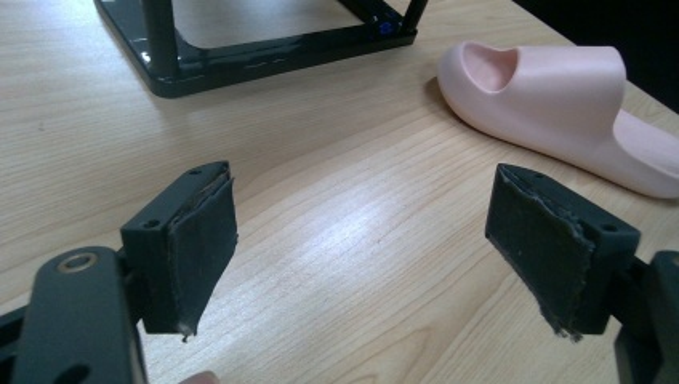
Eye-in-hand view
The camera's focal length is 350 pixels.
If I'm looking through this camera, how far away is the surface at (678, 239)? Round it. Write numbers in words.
Twenty-nine centimetres

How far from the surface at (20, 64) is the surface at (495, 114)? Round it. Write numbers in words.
Thirty-four centimetres

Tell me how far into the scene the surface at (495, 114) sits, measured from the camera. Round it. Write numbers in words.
Twenty-nine centimetres

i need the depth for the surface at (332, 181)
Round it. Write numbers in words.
Twenty-three centimetres

